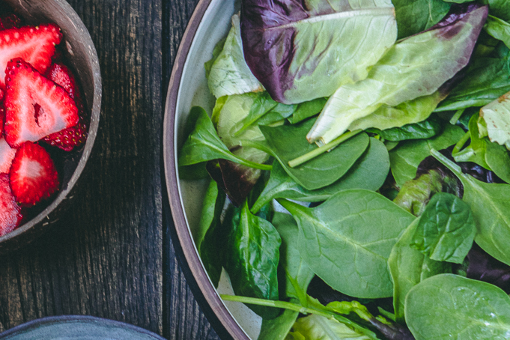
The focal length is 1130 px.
- depth to the red strawberry slice at pixel 34,105 (mm): 486
- 3D distance between the point at 274,33 and the red strawberry slice at pixel 34,105 (mm): 111
- estimated depth of the point at 231,160 (mm): 470
- camera-to-point at 457,229 distance (mm): 457
